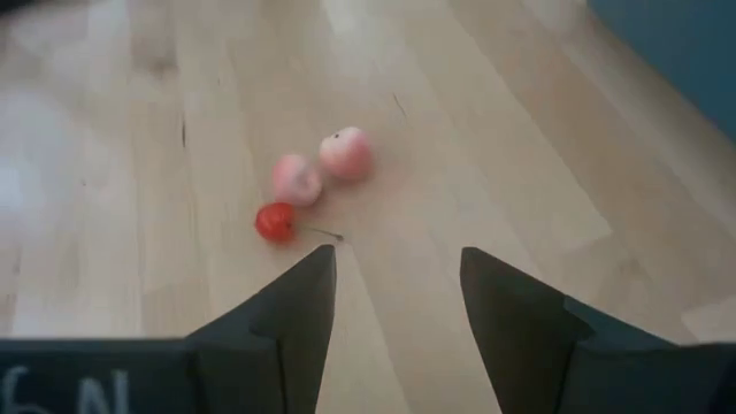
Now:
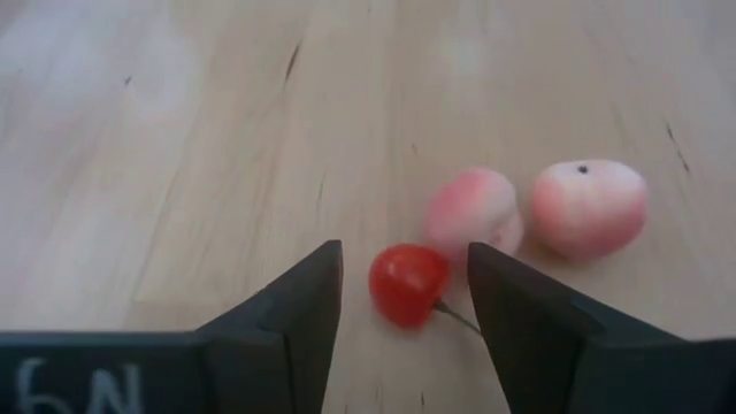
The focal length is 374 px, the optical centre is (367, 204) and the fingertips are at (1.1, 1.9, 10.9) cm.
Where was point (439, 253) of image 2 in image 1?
[283, 201]
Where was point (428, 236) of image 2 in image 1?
[275, 196]
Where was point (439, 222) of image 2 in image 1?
[275, 187]
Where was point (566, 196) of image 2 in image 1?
[330, 152]
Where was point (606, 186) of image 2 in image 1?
[344, 140]
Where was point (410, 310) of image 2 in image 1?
[279, 233]
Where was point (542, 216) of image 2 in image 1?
[326, 165]
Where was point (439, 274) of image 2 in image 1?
[286, 210]
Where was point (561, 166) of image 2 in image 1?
[327, 137]
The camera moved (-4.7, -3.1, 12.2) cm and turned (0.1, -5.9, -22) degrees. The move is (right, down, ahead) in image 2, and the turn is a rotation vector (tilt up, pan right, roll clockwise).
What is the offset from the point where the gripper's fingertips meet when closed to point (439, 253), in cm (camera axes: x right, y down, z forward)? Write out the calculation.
In image 1: (283, 201)
Lens distortion: small
With the camera's turn undone = (283, 201) rotated by (-0.1, 5.9, 22) degrees = (329, 178)
Disparity in x = 329 - 439 = -110 px
Pixels from centre = 329 - 367 = -38 px
Depth = (focal length × move right - pixels from centre × move ahead) / disparity = (374 × (-4.7) - (-38) × 12.2) / (-110) = (-1757.8 - (-463.6)) / (-110) = -1294.2 / (-110) = 11.8 cm
Right of the camera = (x - centre x) × depth / focal length = (439 - 367) × 11.8 / 374 = 2.3 cm
Down from the camera = (y - centre y) × depth / focal length = (253 - 204) × 11.8 / 374 = 1.5 cm
Offset = (right, down, depth) - fingertips = (2.3, 1.5, 11.8) - (1.1, 1.9, 10.9) = (1.2, -0.4, 0.9) cm
Between the fingers? maybe
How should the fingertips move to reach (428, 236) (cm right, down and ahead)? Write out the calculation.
In image 1: (275, 196)
Lens distortion: small
With the camera's turn undone = (275, 196) rotated by (-0.1, 5.9, 22) degrees = (323, 171)
Disparity in x = 323 - 428 = -105 px
Pixels from centre = 323 - 367 = -44 px
Depth = (focal length × move right - pixels from centre × move ahead) / disparity = (374 × (-4.7) - (-44) × 12.2) / (-105) = (-1757.8 - (-536.8)) / (-105) = -1221 / (-105) = 11.6 cm
Right of the camera = (x - centre x) × depth / focal length = (428 - 367) × 11.6 / 374 = 1.9 cm
Down from the camera = (y - centre y) × depth / focal length = (236 - 204) × 11.6 / 374 = 1.0 cm
Offset = (right, down, depth) - fingertips = (1.9, 1.0, 11.6) - (1.1, 1.9, 10.9) = (0.8, -0.9, 0.7) cm
Between the fingers? maybe
